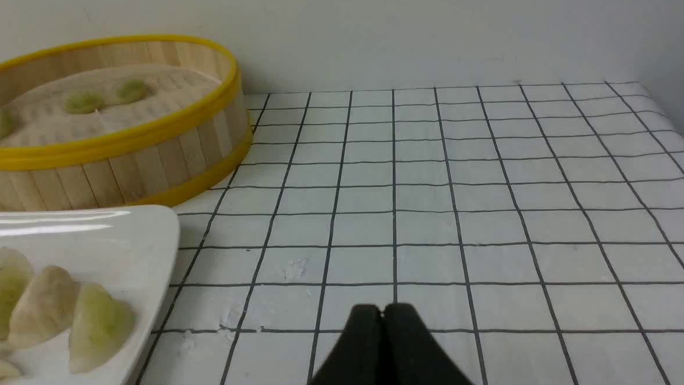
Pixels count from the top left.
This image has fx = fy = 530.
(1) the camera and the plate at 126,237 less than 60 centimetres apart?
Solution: yes
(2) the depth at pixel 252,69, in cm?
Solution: 59.0
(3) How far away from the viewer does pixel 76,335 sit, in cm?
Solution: 29.6
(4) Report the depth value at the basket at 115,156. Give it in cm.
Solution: 40.1
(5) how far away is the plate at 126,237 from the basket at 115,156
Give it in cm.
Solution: 6.4
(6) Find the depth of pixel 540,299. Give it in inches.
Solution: 12.2
